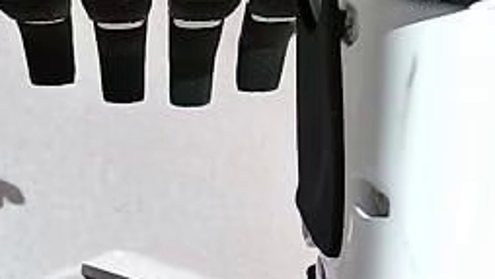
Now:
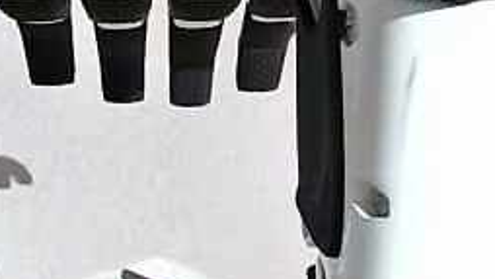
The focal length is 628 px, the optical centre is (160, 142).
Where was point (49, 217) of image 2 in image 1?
[4, 221]
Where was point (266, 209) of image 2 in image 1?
[221, 193]
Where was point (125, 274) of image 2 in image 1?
[85, 269]
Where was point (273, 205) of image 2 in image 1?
[228, 188]
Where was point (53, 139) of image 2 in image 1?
[1, 144]
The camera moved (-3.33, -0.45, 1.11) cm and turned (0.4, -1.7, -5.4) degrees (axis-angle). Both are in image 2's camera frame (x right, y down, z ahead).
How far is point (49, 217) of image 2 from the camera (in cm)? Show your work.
Same point in image 1: (4, 221)
Lens distortion: small
Corrected for the turn = (4, 221) rotated by (-0.4, 1.7, 5.4) degrees = (17, 211)
Disparity in x = 17 - 49 = -32 px
Pixels from centre = 17 - 160 = -143 px
Depth = (focal length * move right - pixels from centre * move ahead) / disparity = (628 * (-3.33) - (-143) * 1.11) / (-32) = (-2091.24 - (-158.73)) / (-32) = -1932.51 / (-32) = 60.4 cm
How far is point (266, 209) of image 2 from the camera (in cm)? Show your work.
Same point in image 1: (221, 193)
Lens distortion: small
Corrected for the turn = (221, 193) rotated by (-0.4, 1.7, 5.4) degrees = (235, 204)
Disparity in x = 235 - 266 = -31 px
Pixels from centre = 235 - 160 = 75 px
Depth = (focal length * move right - pixels from centre * move ahead) / disparity = (628 * (-3.33) - 75 * 1.11) / (-31) = (-2091.24 - 83.25) / (-31) = -2174.49 / (-31) = 70.1 cm
